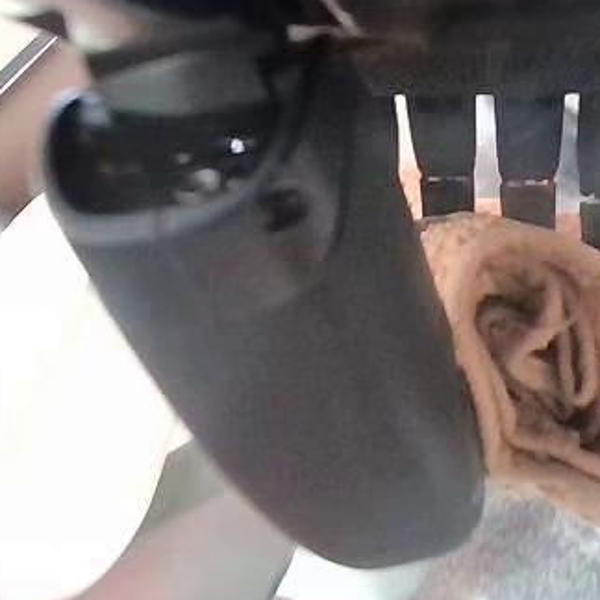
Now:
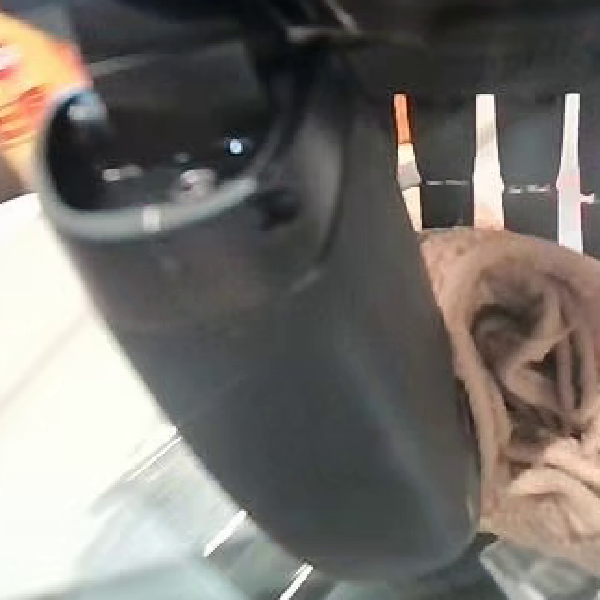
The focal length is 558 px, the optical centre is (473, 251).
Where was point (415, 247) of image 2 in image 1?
on the gripper
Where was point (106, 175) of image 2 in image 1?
on the gripper
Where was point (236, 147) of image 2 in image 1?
on the gripper
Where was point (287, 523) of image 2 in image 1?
on the gripper
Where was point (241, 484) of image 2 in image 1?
on the gripper
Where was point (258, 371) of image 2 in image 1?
on the gripper
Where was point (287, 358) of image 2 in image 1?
on the gripper
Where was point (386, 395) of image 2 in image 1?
on the gripper
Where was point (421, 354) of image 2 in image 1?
on the gripper
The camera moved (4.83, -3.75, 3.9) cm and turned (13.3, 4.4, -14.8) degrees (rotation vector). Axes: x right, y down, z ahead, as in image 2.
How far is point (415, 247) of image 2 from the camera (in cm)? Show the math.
Match in image 1: it moves with the camera, so can't triangulate
Estimated depth ~ 7.2 cm
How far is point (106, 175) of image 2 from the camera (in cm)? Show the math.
Match in image 1: it moves with the camera, so can't triangulate
Estimated depth ~ 5.4 cm
